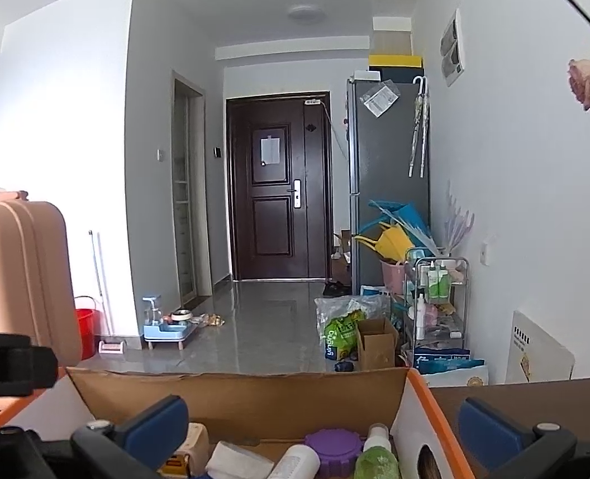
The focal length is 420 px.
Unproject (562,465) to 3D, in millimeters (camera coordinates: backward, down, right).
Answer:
(-64, 46, 56)

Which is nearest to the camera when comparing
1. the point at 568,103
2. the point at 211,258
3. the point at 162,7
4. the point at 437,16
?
the point at 568,103

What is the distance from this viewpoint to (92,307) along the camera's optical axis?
2686 mm

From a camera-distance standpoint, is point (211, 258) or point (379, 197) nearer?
point (379, 197)

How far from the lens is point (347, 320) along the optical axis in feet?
7.94

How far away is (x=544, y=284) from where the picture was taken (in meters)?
1.04

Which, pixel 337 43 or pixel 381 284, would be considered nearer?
pixel 381 284

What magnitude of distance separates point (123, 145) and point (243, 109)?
227.8 centimetres

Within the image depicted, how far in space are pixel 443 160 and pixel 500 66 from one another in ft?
3.50

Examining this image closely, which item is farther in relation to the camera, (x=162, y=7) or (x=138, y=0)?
(x=162, y=7)

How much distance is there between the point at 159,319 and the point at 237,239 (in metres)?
2.06

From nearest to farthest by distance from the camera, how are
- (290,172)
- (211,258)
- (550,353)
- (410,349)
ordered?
(550,353), (410,349), (211,258), (290,172)

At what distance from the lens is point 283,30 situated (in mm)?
3915

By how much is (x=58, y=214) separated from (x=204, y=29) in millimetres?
3961

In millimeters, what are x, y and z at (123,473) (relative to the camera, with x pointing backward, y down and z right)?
(-63, 41, -33)

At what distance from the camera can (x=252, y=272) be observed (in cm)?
479.2

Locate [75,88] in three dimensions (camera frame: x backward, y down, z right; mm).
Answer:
(-2533, -1122, -1553)

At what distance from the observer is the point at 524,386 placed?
40.3cm

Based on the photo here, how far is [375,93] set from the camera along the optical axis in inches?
108.46

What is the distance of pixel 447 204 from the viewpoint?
2.26 m

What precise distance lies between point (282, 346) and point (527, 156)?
2.03 metres

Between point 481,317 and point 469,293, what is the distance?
0.21 m

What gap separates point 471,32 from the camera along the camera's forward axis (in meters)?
1.61
